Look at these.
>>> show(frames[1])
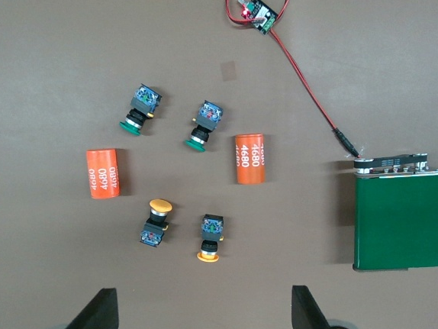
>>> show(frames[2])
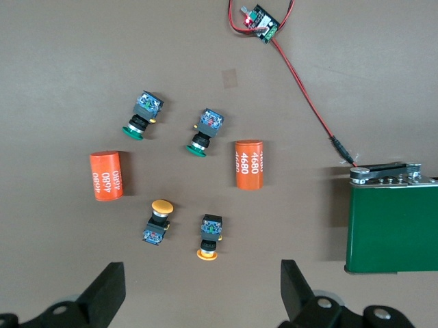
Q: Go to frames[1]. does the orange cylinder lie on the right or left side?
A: left
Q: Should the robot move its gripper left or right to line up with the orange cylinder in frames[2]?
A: left
